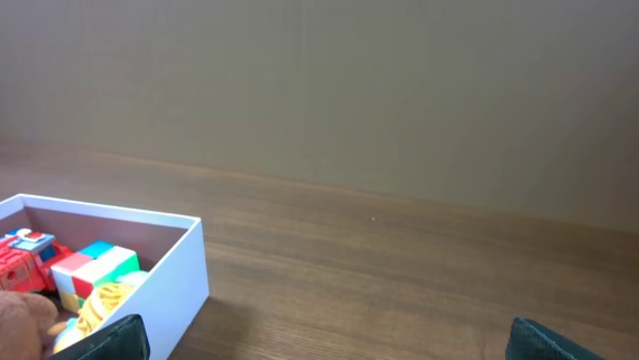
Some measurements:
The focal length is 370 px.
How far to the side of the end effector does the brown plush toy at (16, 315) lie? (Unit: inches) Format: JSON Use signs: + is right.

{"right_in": -8.1}

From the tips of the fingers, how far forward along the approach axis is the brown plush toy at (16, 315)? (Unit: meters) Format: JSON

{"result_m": 0.110}

